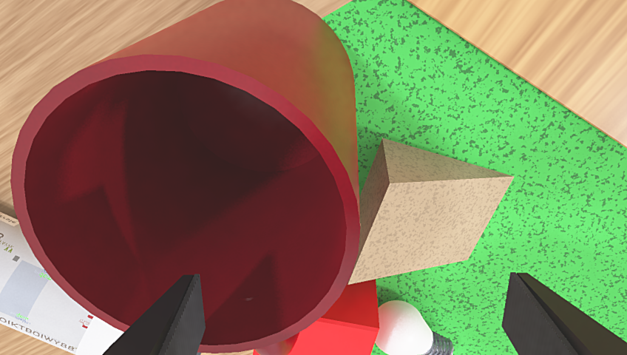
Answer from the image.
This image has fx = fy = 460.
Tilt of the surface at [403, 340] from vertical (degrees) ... 69 deg
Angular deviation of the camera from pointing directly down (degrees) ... 28 deg
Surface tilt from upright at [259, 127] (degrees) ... 90 deg
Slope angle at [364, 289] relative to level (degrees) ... 90 deg
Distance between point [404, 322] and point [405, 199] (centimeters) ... 8.0 cm
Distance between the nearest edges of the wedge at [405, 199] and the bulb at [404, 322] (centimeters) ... 2.9 cm
